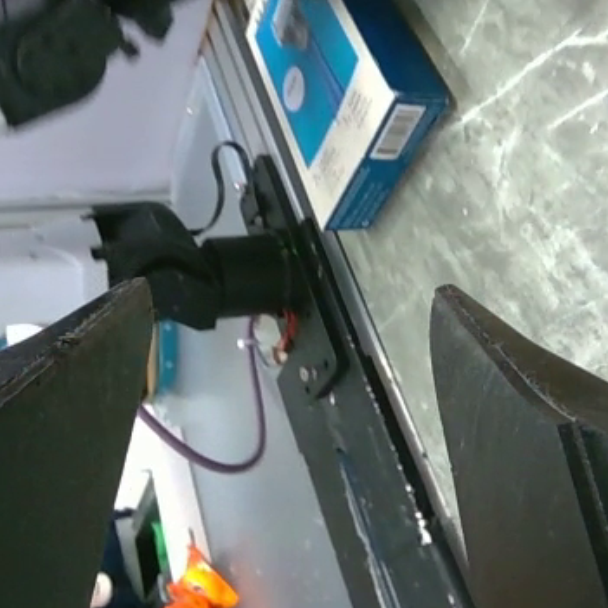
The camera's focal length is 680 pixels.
<question>On which side, left or right, of the fingers is the box at <357, 92>?</question>
<answer>right</answer>
<question>How much more must the gripper move forward for its fingers to be level with the box at <357, 92>?</question>
<answer>206 mm</answer>
